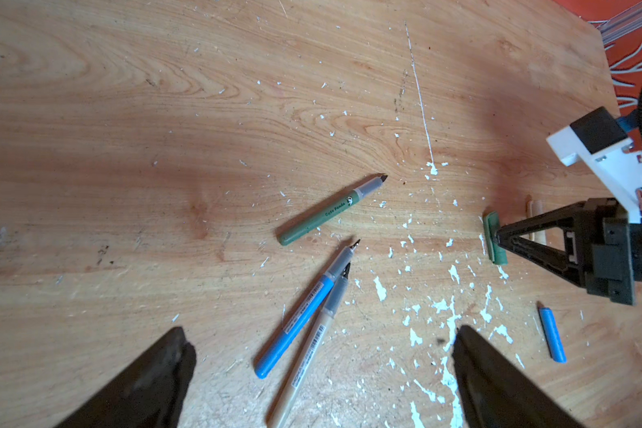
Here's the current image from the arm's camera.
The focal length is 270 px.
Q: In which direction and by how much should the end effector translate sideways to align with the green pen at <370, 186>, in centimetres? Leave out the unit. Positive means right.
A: +5.2
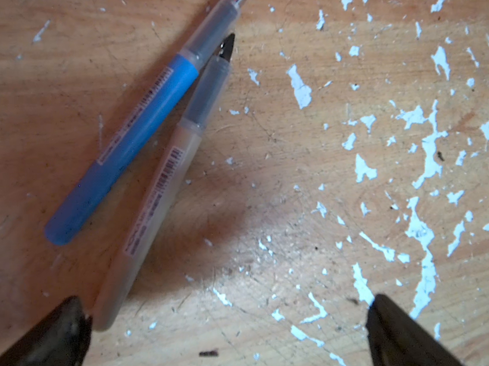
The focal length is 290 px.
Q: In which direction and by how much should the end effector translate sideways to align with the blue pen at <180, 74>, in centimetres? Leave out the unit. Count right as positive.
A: -1.5
